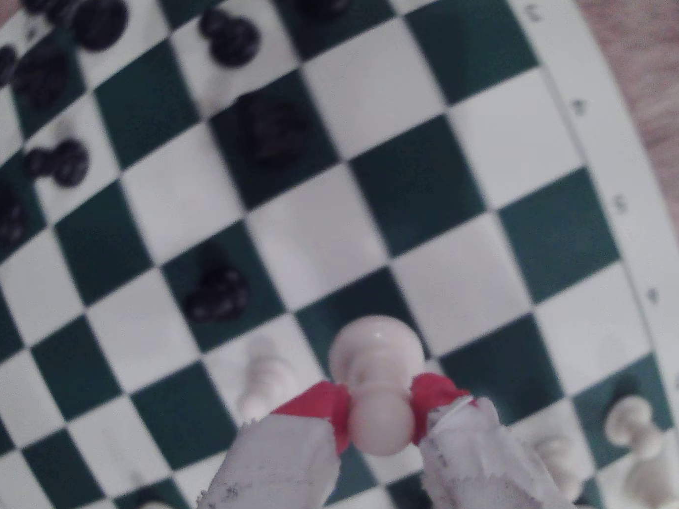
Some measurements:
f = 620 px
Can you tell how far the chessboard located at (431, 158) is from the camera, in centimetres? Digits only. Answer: 19.8
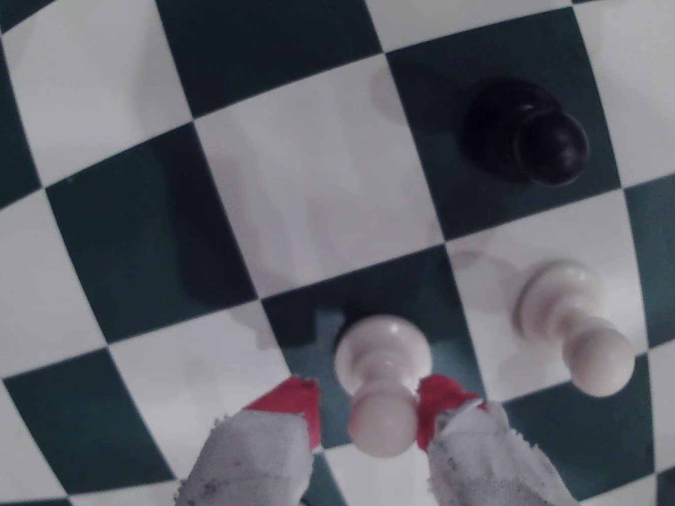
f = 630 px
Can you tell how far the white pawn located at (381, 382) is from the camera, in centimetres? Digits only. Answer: 9.8
